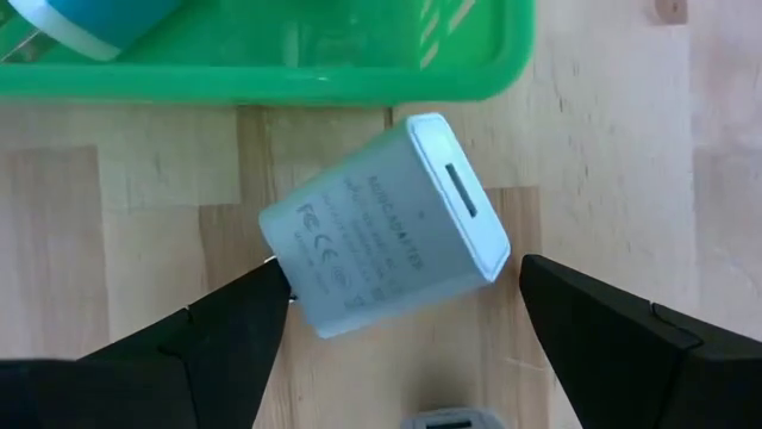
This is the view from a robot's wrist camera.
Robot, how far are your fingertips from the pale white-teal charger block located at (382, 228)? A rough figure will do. 0.03 m
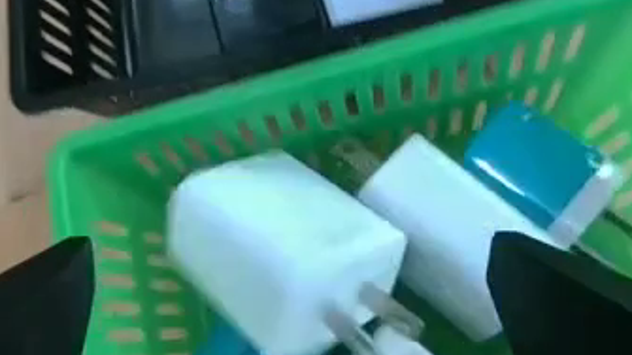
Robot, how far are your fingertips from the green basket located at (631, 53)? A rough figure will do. 0.10 m
